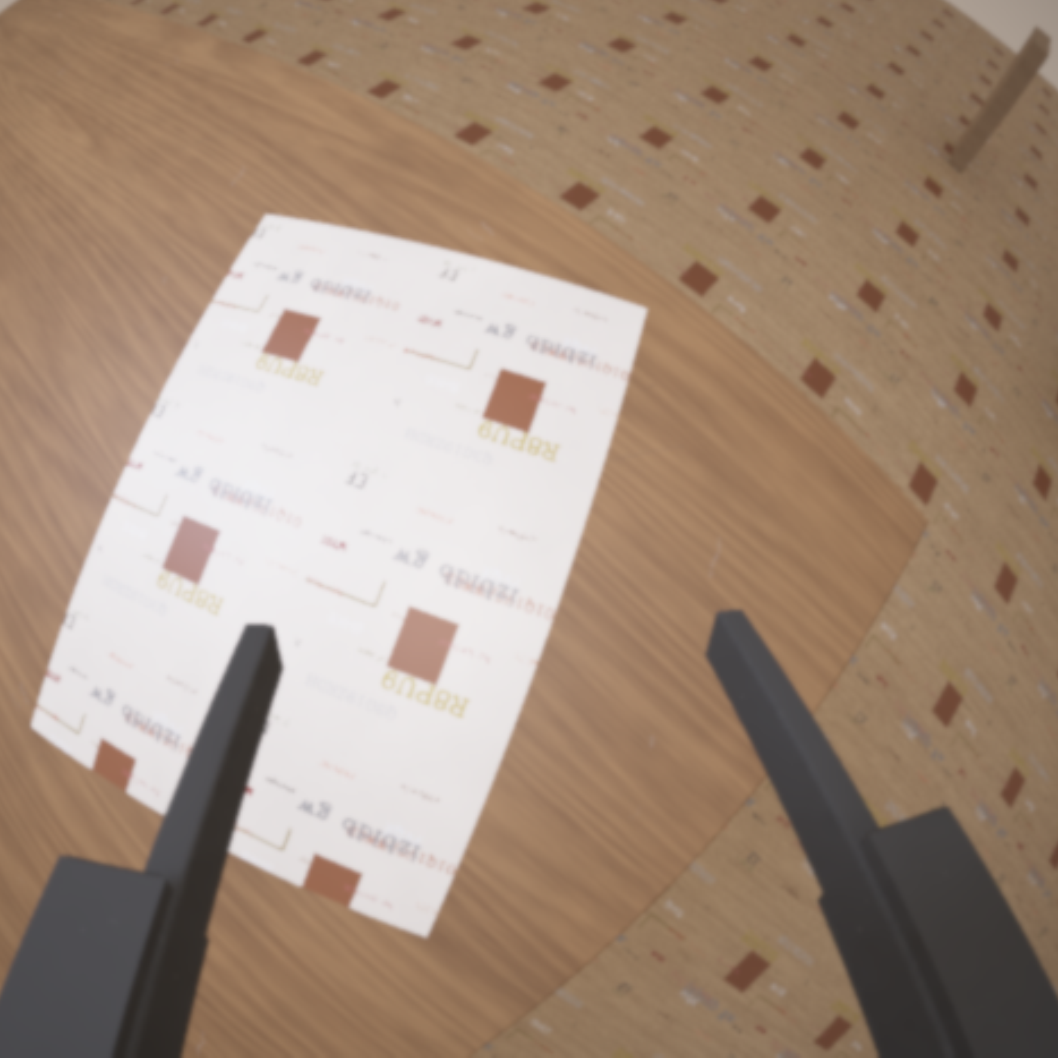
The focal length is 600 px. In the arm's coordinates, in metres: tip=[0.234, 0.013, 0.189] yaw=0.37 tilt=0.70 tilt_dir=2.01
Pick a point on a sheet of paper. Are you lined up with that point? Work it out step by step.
Sheet of paper: at (354, 526)
Spot straight below the gripper: (493, 655)
Error right in the picture ≈ -0.056 m
Error up in the picture ≈ 0.054 m
Picture right, in the arm's axes = (cos(yaw), sin(yaw)) = (cos(0.37), sin(0.37)) = (0.932, 0.362)
Picture up, in the arm's axes = (-sin(yaw), cos(yaw)) = (-0.362, 0.932)
Move = error right · picture right + error up · picture up = -0.056 · (0.932, 0.362) + 0.054 · (-0.362, 0.932) = (-0.072, 0.030) m
Target = tip + move = (0.234, 0.013) + (-0.072, 0.030) = (0.162, 0.043) m
Length of the move = √((-0.072)² + 0.030²) = 0.078 m
Lined up (within 0.02 m)? 0.078 ≥ 0.02, so no
